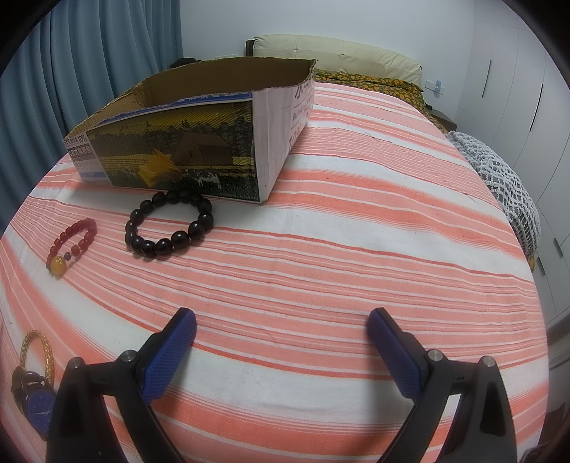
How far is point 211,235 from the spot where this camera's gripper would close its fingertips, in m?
0.069

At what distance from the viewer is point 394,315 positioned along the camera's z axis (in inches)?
4.36

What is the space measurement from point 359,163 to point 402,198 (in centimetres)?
5.9

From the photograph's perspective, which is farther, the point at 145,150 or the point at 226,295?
the point at 145,150

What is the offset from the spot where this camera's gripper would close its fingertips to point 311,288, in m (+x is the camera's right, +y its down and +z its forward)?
(0.017, -0.012, -0.006)

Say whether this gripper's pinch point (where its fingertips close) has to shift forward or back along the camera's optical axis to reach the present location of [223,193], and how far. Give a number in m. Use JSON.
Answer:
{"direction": "forward", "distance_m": 0.037}

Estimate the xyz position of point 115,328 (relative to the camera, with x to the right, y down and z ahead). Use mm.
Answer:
(-105, 53, 103)

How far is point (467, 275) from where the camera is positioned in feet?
0.401

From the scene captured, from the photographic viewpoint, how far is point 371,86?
55.07 inches

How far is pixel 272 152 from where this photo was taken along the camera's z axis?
14.6 cm

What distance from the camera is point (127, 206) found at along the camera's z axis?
172mm

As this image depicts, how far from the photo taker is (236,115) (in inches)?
4.39

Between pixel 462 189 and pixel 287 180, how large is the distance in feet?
0.701

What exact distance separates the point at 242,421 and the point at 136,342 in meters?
0.075

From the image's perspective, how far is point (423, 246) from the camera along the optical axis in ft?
0.457

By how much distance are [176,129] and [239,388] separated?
16.3 cm

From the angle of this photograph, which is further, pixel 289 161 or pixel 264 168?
pixel 289 161

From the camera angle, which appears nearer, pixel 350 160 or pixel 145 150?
pixel 145 150

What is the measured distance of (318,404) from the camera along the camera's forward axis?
0.084 meters

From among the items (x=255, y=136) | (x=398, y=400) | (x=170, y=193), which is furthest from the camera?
(x=170, y=193)

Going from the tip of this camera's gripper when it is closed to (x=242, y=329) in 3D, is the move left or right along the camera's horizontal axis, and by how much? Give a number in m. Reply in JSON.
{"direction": "left", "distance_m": 0.021}

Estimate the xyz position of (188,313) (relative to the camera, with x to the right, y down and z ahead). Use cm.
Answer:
(-4.7, 3.4, 10.2)

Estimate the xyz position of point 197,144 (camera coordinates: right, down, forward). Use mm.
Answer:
(-57, -70, 132)

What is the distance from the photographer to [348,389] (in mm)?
88

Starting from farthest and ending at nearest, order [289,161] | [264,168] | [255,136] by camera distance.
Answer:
[289,161] → [264,168] → [255,136]

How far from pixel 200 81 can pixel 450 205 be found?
1.211 feet

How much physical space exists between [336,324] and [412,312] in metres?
0.050
